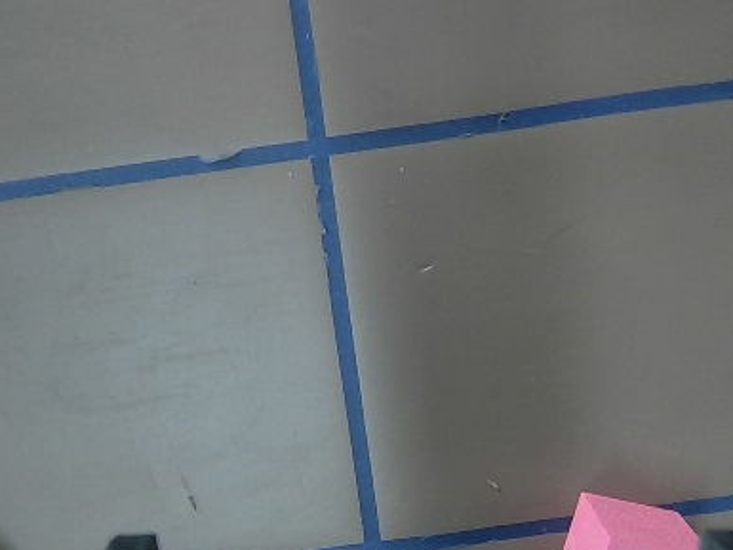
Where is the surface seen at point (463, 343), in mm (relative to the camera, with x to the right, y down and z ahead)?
(54, 38, 496)

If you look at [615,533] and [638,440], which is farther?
[638,440]

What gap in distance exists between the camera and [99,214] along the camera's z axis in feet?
1.584

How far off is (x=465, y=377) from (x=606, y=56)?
187mm

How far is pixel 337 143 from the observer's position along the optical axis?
1.569 feet

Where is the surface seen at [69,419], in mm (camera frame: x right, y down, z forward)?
(-169, 82, 501)

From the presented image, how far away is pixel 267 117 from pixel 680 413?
0.284 metres

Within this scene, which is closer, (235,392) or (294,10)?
(294,10)

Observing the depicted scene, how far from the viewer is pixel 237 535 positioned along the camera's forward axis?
0.514 metres

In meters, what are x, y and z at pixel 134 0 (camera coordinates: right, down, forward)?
(-0.119, -0.140, 0.466)

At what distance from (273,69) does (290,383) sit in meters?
0.170

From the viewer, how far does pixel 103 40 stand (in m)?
0.468

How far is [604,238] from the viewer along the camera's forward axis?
0.487 m

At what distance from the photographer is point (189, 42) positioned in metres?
0.469

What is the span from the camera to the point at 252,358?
0.497 m

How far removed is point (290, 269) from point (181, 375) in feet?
0.284

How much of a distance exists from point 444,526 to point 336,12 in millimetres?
292

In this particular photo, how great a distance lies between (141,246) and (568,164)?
234mm

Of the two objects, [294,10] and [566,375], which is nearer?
[294,10]

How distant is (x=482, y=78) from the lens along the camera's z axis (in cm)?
47.3

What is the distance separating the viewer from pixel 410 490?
0.510 meters
